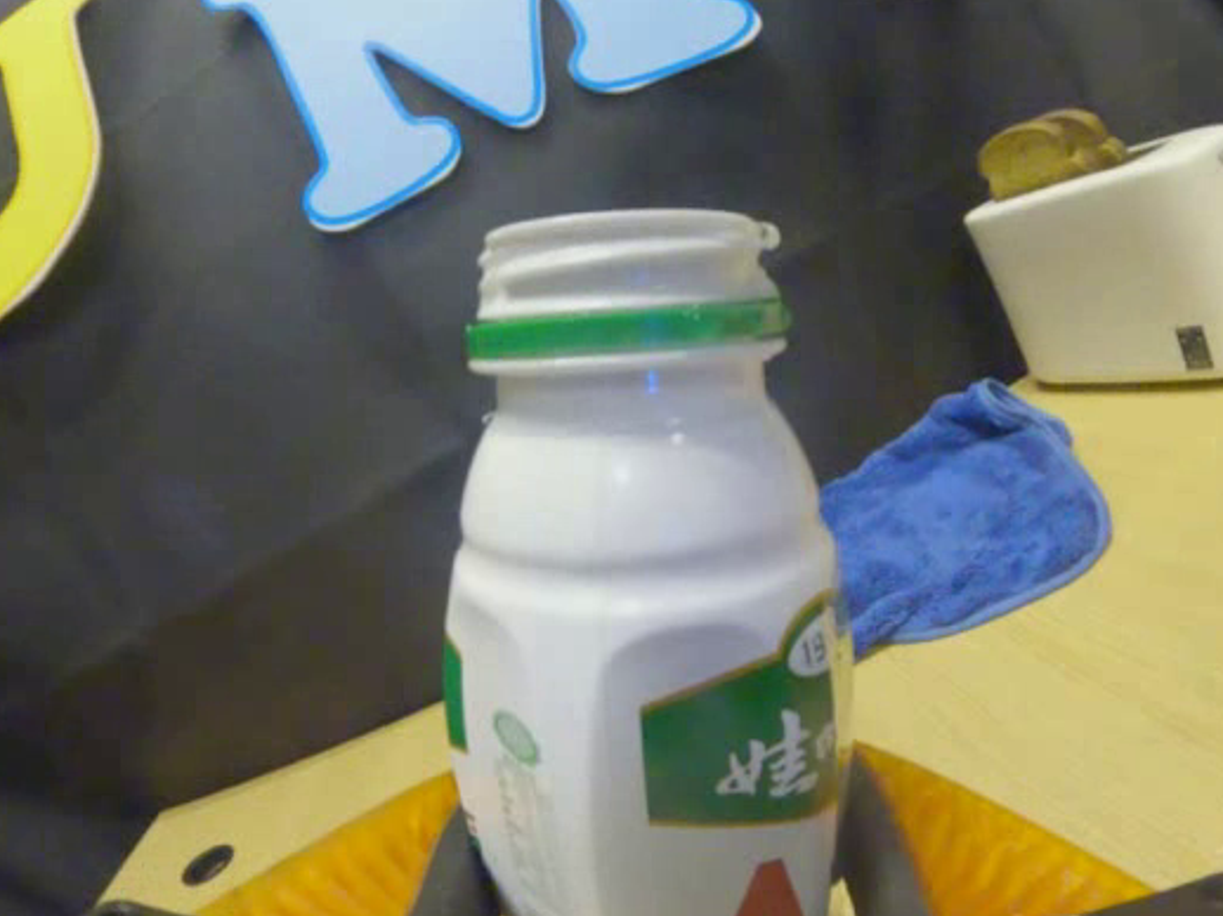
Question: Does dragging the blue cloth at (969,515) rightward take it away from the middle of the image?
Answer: Yes

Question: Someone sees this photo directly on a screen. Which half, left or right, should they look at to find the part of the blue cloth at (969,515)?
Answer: Right

